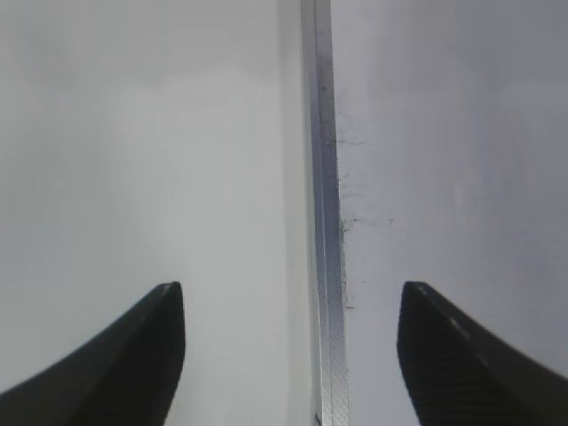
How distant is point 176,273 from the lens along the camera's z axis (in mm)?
263

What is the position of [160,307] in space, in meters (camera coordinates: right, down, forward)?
(-0.028, 0.025, 0.100)

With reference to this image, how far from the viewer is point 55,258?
256 mm

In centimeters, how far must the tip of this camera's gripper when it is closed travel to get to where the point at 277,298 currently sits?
15.1

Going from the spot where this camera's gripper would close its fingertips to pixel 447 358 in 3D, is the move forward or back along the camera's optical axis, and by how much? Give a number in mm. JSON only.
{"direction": "back", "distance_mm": 32}

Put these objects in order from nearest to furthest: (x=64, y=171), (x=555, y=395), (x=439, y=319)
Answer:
1. (x=555, y=395)
2. (x=439, y=319)
3. (x=64, y=171)

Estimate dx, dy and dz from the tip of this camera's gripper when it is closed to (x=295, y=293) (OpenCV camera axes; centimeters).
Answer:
(0.5, 2.7, 15.0)

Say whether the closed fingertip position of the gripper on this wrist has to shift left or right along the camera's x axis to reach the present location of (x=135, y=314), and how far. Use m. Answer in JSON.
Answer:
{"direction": "left", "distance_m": 0.035}

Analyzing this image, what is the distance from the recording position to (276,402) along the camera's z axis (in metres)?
0.265

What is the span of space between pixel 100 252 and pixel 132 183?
45 millimetres

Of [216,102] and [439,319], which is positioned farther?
[216,102]

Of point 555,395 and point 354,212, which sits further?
point 354,212

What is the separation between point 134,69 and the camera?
27.0 centimetres

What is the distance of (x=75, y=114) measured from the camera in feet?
0.865

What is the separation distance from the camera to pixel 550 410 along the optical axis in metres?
0.063

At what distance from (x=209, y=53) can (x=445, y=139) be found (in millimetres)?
161

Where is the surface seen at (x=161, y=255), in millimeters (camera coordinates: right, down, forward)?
(-74, 34, 263)

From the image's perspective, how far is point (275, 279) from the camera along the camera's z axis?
27.0 cm

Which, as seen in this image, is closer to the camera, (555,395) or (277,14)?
(555,395)

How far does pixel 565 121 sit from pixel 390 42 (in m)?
0.129

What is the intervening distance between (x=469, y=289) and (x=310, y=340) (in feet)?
0.347

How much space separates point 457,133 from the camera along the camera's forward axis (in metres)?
0.284

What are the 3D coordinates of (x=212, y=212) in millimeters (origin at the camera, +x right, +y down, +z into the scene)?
(-44, 9, 268)

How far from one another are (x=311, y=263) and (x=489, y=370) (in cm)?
19.6

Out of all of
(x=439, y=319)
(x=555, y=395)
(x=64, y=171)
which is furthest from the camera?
(x=64, y=171)

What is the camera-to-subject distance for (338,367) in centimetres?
26.3

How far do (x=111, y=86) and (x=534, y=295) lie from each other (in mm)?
296
